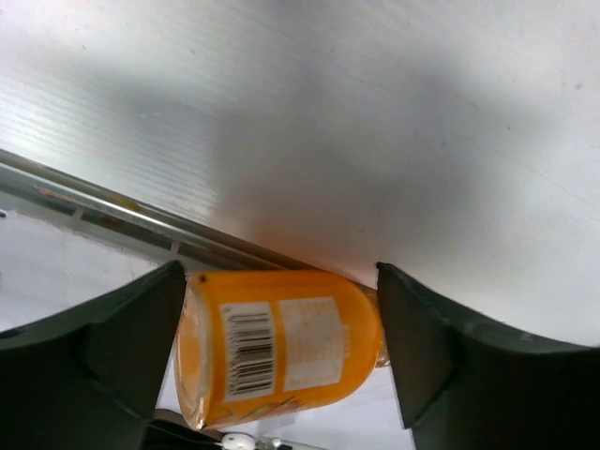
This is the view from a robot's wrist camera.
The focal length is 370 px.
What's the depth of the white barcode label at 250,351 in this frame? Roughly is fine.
About 0.14 m
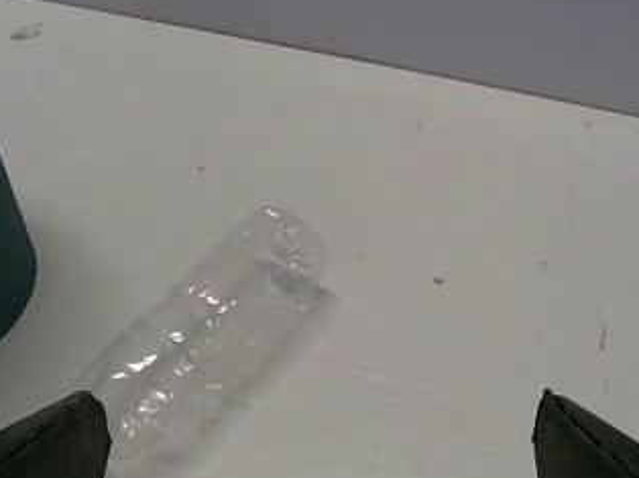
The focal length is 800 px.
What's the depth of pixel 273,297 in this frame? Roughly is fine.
About 0.50 m
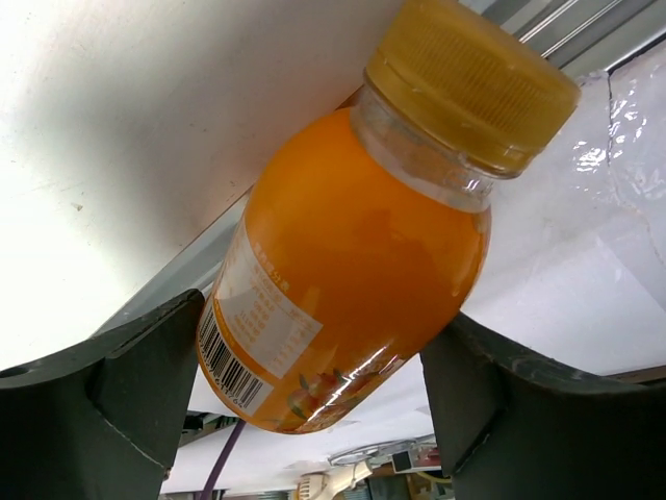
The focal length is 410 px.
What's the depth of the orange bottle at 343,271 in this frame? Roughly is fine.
About 0.08 m
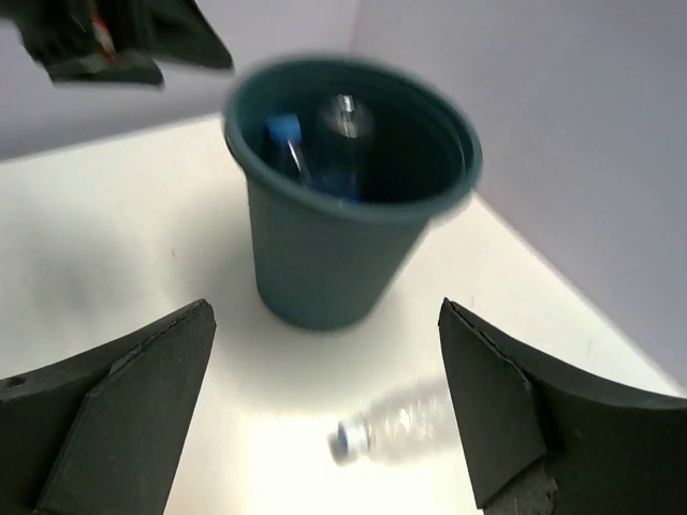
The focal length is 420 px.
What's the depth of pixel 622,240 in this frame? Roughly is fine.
About 0.57 m
